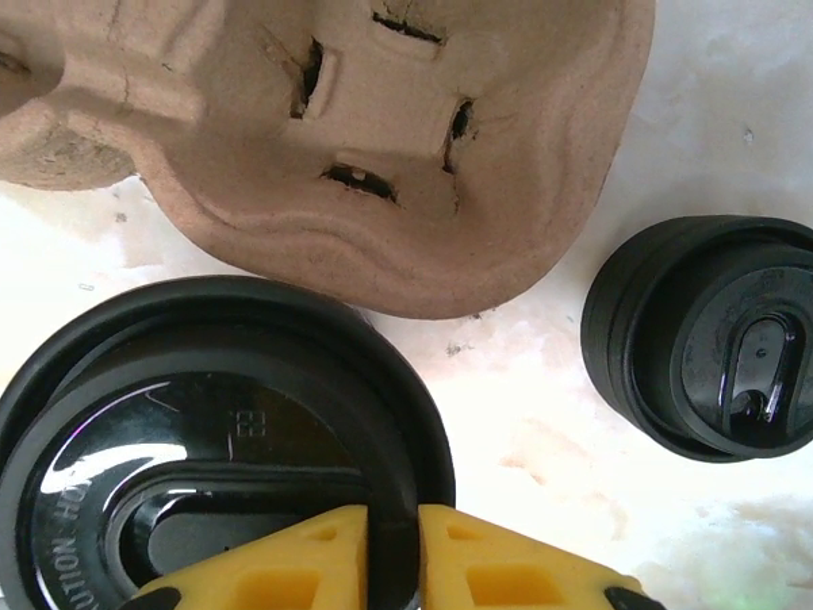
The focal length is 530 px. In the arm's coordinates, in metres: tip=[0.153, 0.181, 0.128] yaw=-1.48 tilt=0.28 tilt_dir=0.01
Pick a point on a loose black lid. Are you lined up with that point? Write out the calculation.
Loose black lid: at (714, 338)
Spot straight below the gripper: (394, 531)
Offset right in the picture ≈ 0.107 m
Offset up in the picture ≈ 0.018 m
Picture right, in the arm's axes = (cos(yaw), sin(yaw)) = (cos(-1.48), sin(-1.48)) = (0.091, -0.996)
Picture up, in the arm's axes = (-sin(yaw), cos(yaw)) = (0.996, 0.091)
Move = offset right × picture right + offset up × picture up = 0.107 × (0.091, -0.996) + 0.018 × (0.996, 0.091) = (0.028, -0.105) m
New position = tip + move = (0.153, 0.181) + (0.028, -0.105) = (0.181, 0.076) m
Length of the move = √(0.028² + (-0.105)²) = 0.109 m
Lined up (within 0.02 m)? 0.109 ≥ 0.02, so no
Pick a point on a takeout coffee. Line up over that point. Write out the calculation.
Takeout coffee: at (215, 406)
Spot straight below the gripper: (394, 531)
Offset right in the picture ≈ -0.030 m
Offset up in the picture ≈ 0.022 m
Picture right, in the arm's axes = (cos(yaw), sin(yaw)) = (cos(-1.48), sin(-1.48)) = (0.091, -0.996)
Picture up, in the arm's axes = (-sin(yaw), cos(yaw)) = (0.996, 0.091)
Move = offset right × picture right + offset up × picture up = -0.030 × (0.091, -0.996) + 0.022 × (0.996, 0.091) = (0.019, 0.032) m
New position = tip + move = (0.153, 0.181) + (0.019, 0.032) = (0.172, 0.213) m
Length of the move = √(0.019² + 0.032²) = 0.037 m
Lined up to begin with (within 0.02 m)? 0.037 ≥ 0.02, so no
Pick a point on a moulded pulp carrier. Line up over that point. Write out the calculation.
Moulded pulp carrier: at (363, 135)
Spot straight below the gripper: (394, 531)
Offset right in the picture ≈ -0.006 m
Offset up in the picture ≈ 0.080 m
Picture right, in the arm's axes = (cos(yaw), sin(yaw)) = (cos(-1.48), sin(-1.48)) = (0.091, -0.996)
Picture up, in the arm's axes = (-sin(yaw), cos(yaw)) = (0.996, 0.091)
Move = offset right × picture right + offset up × picture up = -0.006 × (0.091, -0.996) + 0.080 × (0.996, 0.091) = (0.079, 0.013) m
New position = tip + move = (0.153, 0.181) + (0.079, 0.013) = (0.232, 0.194) m
Length of the move = √(0.079² + 0.013²) = 0.080 m
Lined up to begin with (within 0.02 m)? 0.080 ≥ 0.02, so no
